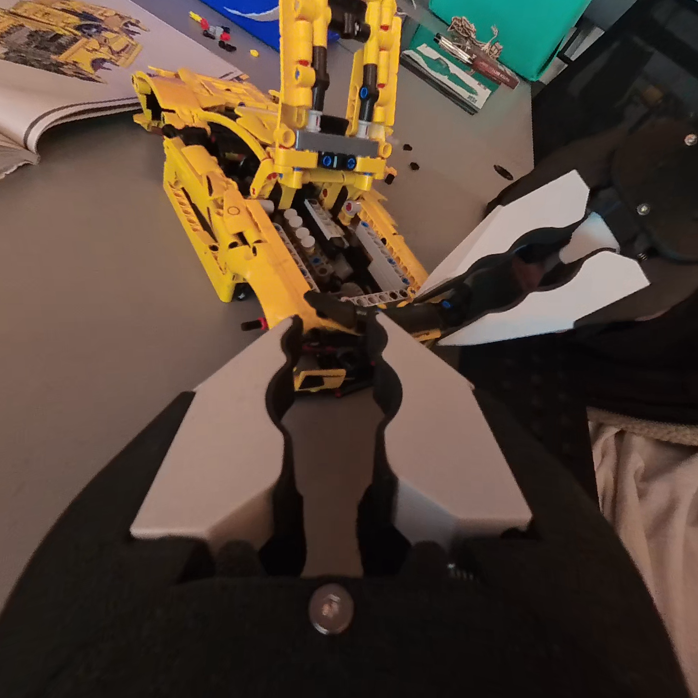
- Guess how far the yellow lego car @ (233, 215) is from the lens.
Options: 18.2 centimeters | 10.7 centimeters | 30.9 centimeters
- 18.2 centimeters
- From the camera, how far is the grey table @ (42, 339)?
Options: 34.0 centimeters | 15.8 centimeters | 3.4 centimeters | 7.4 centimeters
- 15.8 centimeters
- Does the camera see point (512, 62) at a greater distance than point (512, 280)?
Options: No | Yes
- Yes
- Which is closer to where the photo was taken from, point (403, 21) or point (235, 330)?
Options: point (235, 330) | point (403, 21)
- point (235, 330)
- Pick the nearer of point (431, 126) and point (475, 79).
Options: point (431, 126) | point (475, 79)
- point (431, 126)
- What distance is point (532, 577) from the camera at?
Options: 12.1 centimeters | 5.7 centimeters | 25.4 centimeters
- 5.7 centimeters
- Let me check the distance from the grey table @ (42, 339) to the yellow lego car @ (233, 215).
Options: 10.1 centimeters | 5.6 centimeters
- 10.1 centimeters
